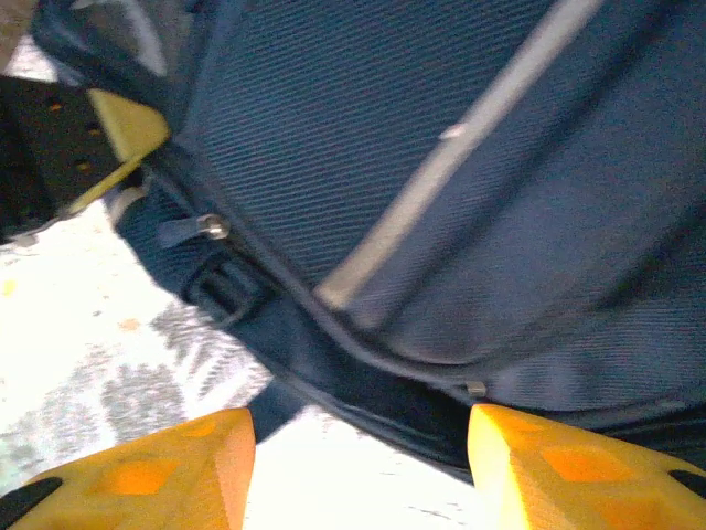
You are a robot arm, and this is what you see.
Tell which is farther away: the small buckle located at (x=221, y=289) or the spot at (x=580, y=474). small buckle located at (x=221, y=289)
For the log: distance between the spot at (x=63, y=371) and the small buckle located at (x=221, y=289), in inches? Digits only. 6.3
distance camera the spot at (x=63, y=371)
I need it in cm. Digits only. 29.3
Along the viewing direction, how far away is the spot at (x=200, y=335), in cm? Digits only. 25.1
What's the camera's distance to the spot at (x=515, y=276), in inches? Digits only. 5.7
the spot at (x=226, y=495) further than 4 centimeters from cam yep
